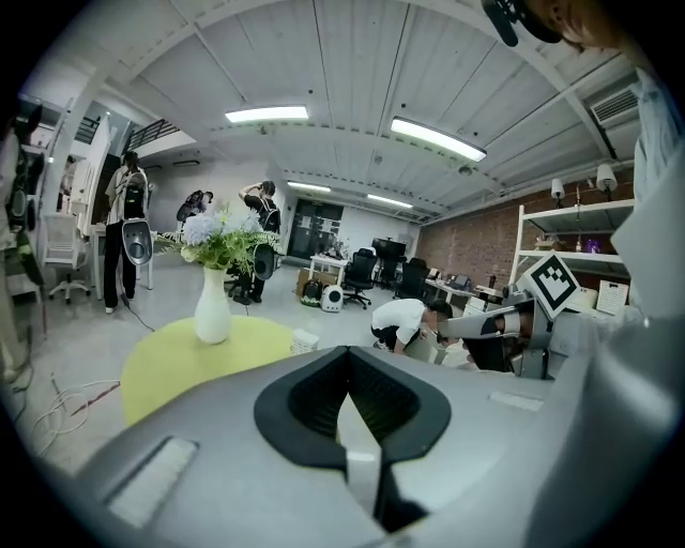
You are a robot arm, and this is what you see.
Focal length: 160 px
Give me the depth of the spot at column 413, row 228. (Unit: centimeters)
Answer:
476.8 centimeters
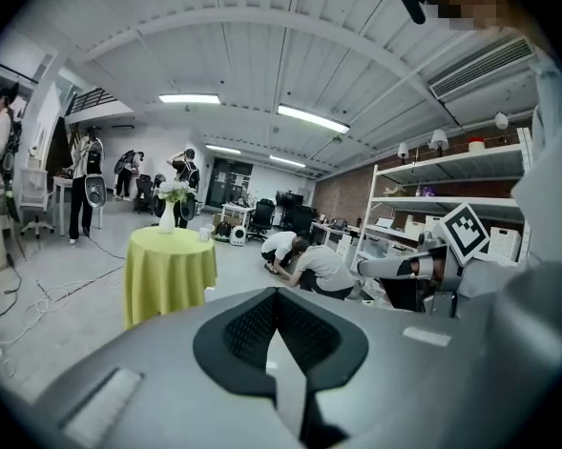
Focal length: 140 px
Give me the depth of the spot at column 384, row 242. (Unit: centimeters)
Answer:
169.1 centimeters
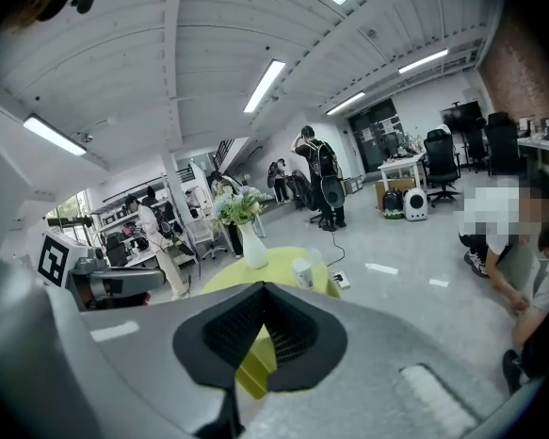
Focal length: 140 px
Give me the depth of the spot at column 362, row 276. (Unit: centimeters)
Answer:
112.5 centimeters
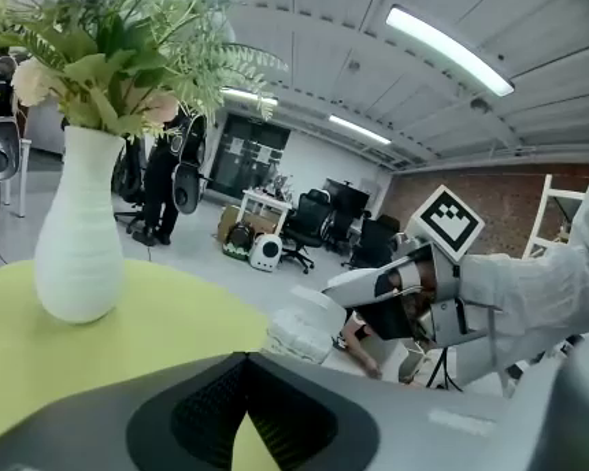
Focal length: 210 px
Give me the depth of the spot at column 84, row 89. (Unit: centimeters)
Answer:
8.5 centimeters
